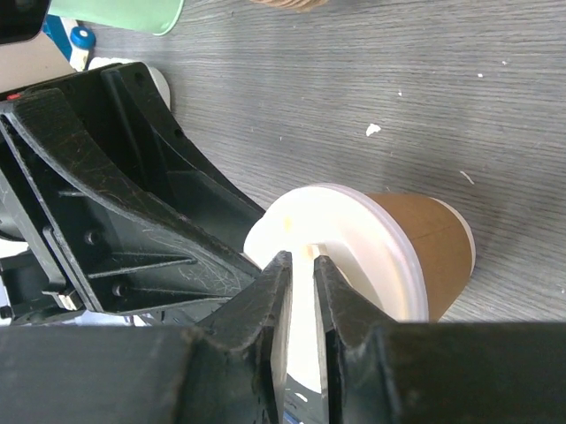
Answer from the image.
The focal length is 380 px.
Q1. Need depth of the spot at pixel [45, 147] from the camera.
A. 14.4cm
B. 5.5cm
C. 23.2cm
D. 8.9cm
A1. A

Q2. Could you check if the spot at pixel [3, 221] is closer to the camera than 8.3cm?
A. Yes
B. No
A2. B

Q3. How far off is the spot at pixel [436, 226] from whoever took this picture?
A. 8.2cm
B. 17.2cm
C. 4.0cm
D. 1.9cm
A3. B

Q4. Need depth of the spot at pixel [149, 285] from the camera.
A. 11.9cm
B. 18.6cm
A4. B

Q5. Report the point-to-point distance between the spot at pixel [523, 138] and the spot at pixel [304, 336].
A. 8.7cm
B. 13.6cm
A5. B

